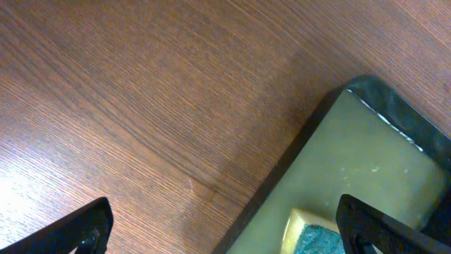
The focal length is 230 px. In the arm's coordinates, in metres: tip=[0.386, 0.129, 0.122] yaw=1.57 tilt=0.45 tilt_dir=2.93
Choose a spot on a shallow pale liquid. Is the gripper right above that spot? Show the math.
Shallow pale liquid: at (357, 159)
Going straight down, the gripper lands at: (212, 158)
Offset right in the image ≈ 0.154 m
Offset up in the image ≈ -0.002 m
Image right, in the arm's axes = (cos(yaw), sin(yaw)) = (cos(1.57), sin(1.57)) = (0.001, 1.000)
Image up, in the arm's axes = (-sin(yaw), cos(yaw)) = (-1.000, 0.001)
Move = offset right · image right + offset up · image up = 0.154 · (0.001, 1.000) + (-0.002) · (-1.000, 0.001) = (0.002, 0.154) m
Goal = tip + move = (0.386, 0.129) + (0.002, 0.154) = (0.388, 0.283) m
Length of the move = √(0.002² + 0.154²) = 0.154 m
Lined up (within 0.02 m)? 0.154 ≥ 0.02, so no
